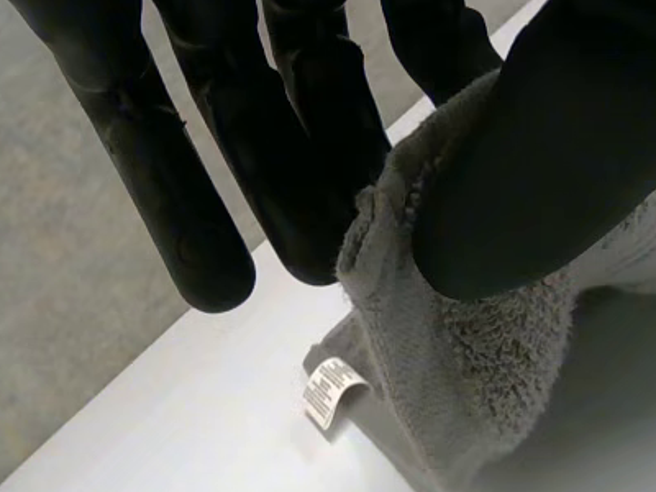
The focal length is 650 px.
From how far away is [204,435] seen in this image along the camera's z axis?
486 millimetres

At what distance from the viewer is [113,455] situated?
56.2 cm

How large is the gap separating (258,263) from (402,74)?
0.31 meters

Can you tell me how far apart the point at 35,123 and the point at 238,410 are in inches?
15.02

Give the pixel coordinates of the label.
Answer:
(332, 392)

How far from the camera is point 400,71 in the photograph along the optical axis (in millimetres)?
827

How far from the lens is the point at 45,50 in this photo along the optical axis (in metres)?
0.68

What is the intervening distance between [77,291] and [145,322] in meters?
0.08

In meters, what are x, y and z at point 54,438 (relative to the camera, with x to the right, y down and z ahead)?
(-0.286, 0.204, 0.695)

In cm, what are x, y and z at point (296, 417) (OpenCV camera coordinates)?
(-2.1, 11.4, 42.5)

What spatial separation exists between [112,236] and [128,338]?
11.4 cm

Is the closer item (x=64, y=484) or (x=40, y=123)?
(x=64, y=484)

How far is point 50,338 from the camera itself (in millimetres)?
701

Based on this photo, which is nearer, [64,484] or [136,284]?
[64,484]

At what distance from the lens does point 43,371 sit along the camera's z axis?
0.70m

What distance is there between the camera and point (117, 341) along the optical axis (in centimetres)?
72.8

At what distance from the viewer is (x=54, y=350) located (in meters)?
0.70
